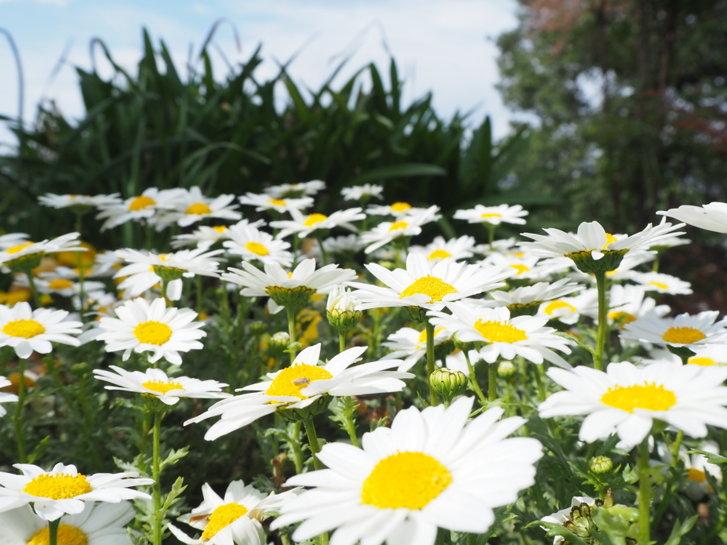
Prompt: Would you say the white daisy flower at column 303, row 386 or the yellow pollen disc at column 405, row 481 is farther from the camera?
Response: The white daisy flower.

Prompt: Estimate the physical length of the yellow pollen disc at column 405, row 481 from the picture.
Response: About 1.4 cm.

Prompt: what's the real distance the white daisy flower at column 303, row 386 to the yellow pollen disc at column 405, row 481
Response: About 3.3 cm.

